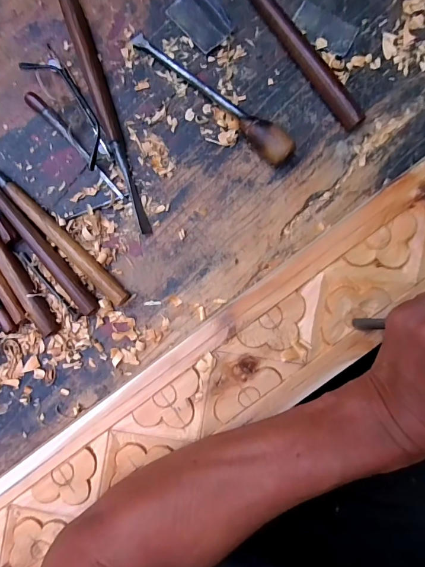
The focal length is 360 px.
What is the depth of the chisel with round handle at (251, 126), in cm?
33.3
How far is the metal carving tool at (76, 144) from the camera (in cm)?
35.1
